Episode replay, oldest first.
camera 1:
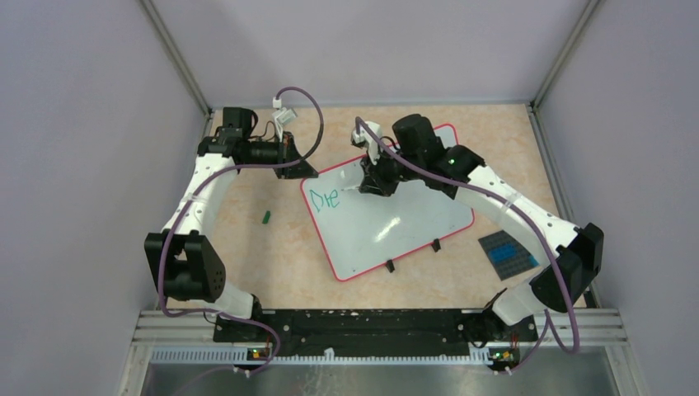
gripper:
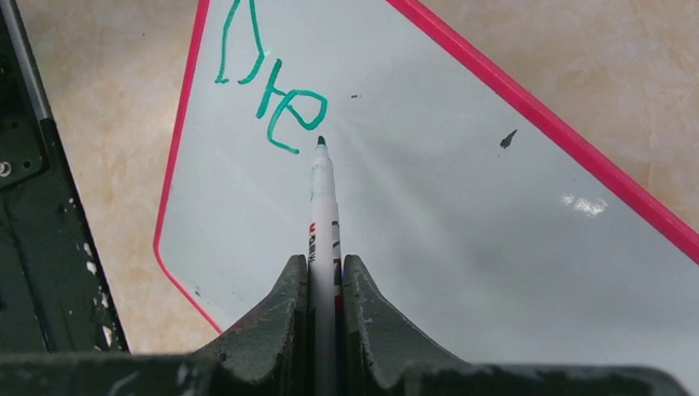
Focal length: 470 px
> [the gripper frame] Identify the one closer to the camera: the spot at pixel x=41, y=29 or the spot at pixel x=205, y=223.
The spot at pixel x=205, y=223
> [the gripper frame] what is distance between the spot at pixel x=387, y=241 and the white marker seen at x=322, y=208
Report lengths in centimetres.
Around 7.3 centimetres
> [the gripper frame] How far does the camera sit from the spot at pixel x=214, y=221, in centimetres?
Around 29.1 centimetres
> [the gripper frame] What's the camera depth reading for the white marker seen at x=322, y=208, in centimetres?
Around 15.0 centimetres
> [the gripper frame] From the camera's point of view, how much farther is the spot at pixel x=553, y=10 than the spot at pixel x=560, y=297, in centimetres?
Around 21.8 centimetres
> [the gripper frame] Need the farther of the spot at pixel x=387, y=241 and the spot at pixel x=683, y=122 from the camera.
The spot at pixel x=683, y=122
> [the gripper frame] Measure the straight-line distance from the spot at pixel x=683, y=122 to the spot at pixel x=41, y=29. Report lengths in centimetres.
Around 57.6 centimetres
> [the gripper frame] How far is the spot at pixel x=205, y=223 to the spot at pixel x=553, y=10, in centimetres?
Around 33.3 centimetres
